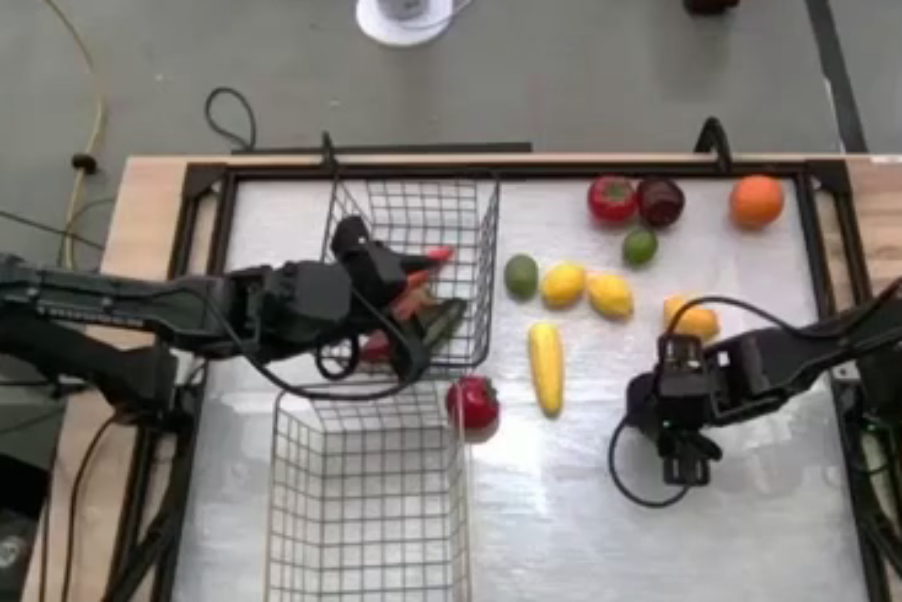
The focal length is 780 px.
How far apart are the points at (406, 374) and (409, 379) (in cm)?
0.9
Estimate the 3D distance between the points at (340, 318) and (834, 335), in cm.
47.3
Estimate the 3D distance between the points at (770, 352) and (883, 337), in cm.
10.5
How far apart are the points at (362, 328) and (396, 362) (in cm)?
5.0
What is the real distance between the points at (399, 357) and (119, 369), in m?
0.338
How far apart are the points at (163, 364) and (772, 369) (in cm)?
68.2
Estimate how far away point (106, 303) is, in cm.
70.0
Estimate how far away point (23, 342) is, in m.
0.772
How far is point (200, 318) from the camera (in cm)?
72.0
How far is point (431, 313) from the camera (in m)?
0.832
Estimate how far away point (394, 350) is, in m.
0.797
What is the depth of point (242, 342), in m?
0.714
